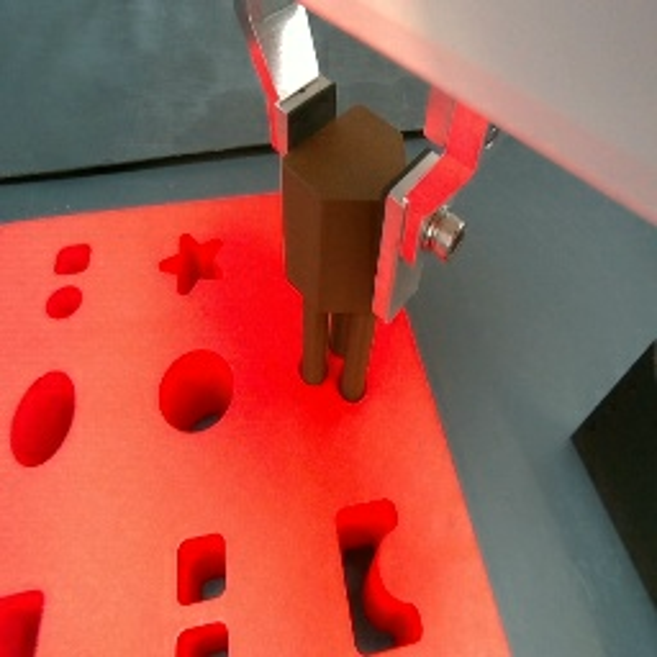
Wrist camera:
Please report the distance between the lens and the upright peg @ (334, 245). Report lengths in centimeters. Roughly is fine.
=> 13 centimeters.
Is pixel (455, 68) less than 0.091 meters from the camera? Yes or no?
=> Yes.
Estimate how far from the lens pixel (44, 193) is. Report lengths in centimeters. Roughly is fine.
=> 33 centimeters.
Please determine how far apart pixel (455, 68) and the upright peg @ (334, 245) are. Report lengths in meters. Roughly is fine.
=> 0.07 meters.
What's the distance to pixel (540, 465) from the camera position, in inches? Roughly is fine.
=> 9 inches.
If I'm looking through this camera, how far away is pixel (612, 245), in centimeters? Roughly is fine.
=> 34 centimeters.
